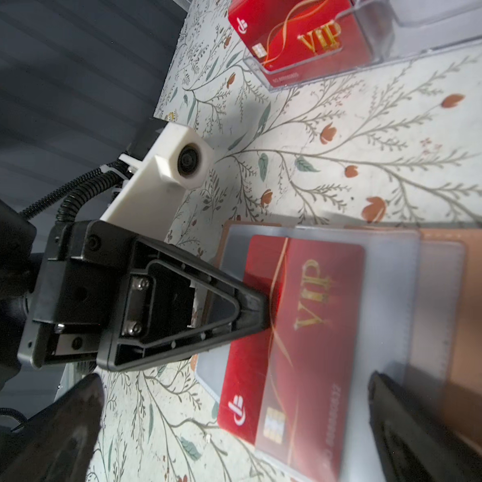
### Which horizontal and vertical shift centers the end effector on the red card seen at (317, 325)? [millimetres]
34 millimetres right and 6 millimetres up should do it.

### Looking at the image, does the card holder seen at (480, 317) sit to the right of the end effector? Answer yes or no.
Yes.

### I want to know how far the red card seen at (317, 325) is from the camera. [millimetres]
About 111 millimetres.

